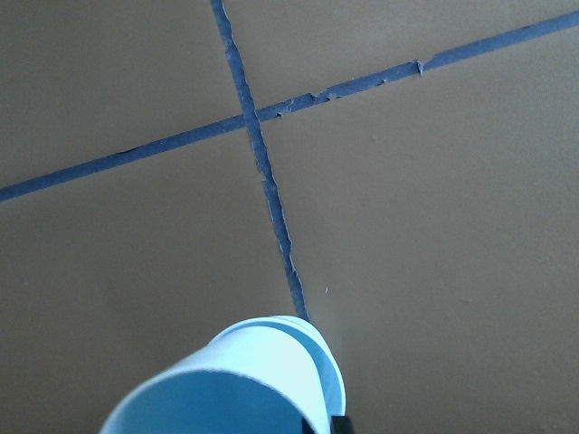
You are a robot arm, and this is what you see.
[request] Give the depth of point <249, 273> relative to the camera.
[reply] 29.6 cm.
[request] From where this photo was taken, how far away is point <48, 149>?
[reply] 32.0 cm.
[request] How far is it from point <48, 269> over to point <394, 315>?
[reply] 25.4 cm.
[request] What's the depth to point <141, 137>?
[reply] 31.4 cm.
